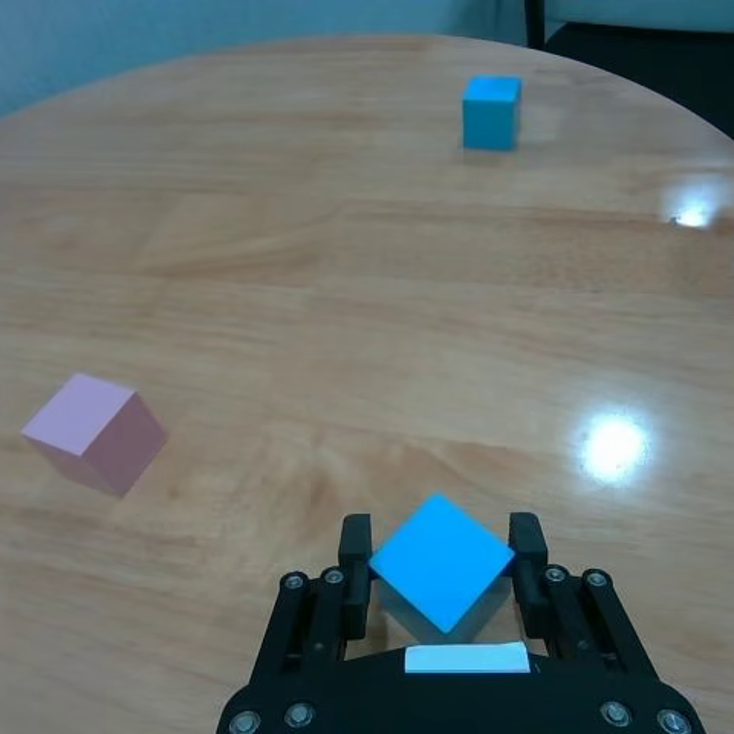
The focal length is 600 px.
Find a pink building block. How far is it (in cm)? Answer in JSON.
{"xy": [97, 431], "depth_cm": 20.8}
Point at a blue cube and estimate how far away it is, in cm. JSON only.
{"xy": [491, 100], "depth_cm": 33.6}
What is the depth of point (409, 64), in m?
0.446
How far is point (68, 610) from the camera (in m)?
0.200
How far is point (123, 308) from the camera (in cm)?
29.9
